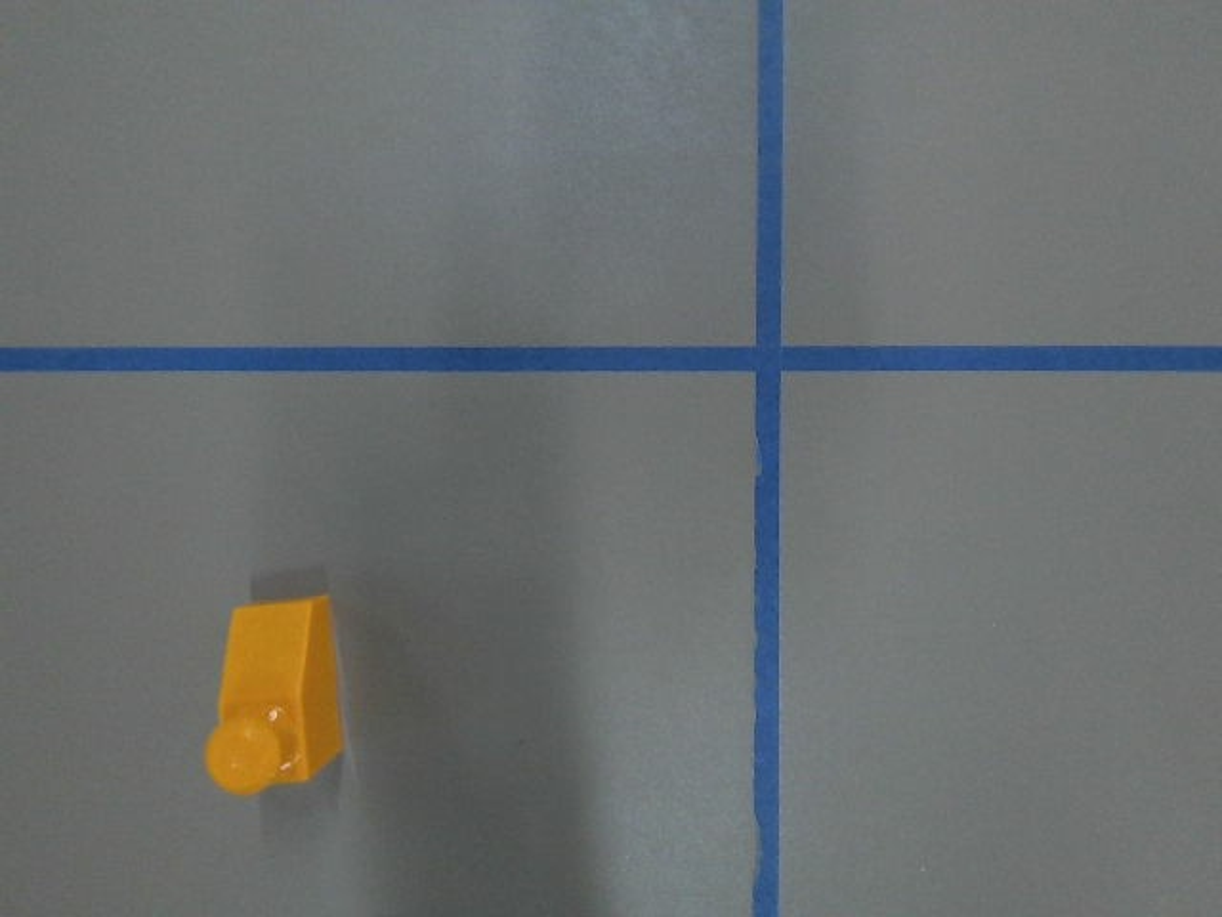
Input: how wide the orange block is? Measure in m.
Output: 0.043 m
Input: The orange block is how far from the camera? Measure in m.
Output: 0.308 m
Input: Quick question, how long is the orange block? Measure in m.
Output: 0.065 m
